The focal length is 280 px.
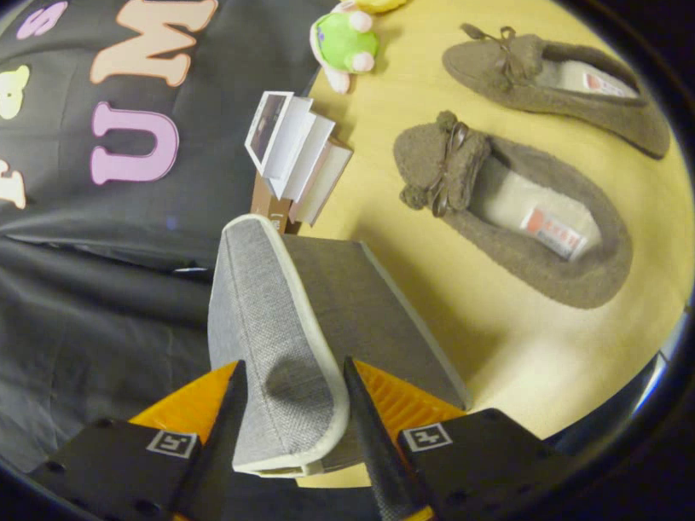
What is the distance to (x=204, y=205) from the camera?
83.0cm

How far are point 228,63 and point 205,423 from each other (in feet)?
2.902

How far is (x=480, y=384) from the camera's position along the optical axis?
20.3 centimetres

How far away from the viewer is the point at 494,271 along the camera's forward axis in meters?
0.217

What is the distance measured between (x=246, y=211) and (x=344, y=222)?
0.610 metres

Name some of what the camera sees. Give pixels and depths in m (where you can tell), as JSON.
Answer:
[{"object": "light wooden table", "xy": [511, 364], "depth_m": 0.185}, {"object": "storage box", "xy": [374, 321], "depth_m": 0.227}, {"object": "green plush toy", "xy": [344, 42]}]

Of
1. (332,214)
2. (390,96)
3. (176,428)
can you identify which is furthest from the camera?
(332,214)

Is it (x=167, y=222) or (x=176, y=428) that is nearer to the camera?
(x=176, y=428)

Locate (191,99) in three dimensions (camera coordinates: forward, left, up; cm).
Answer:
(57.8, 41.8, 53.6)

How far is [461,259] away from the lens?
247 mm

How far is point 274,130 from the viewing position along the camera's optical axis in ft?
1.335

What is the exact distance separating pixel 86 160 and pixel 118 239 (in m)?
0.354

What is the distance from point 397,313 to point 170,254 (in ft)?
3.022

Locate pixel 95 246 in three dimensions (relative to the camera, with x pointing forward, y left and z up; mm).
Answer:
(692, 877, 56)

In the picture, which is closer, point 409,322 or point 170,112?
point 409,322

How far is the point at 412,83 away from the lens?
1.025ft

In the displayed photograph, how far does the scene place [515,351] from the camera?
0.608 ft

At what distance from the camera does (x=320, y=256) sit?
0.930 ft
